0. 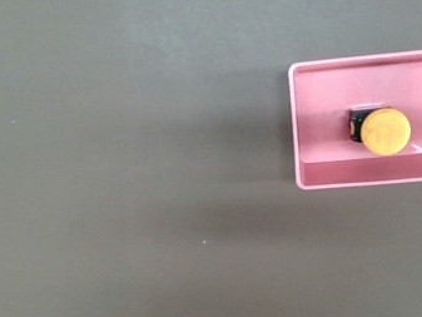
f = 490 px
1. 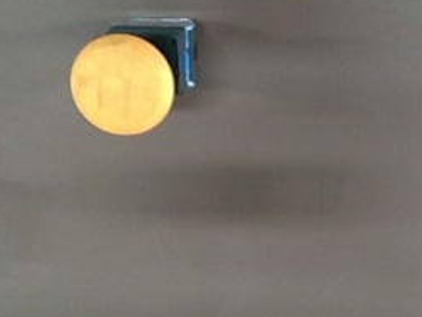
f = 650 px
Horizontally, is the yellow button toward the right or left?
Left
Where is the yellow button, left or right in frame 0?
Right
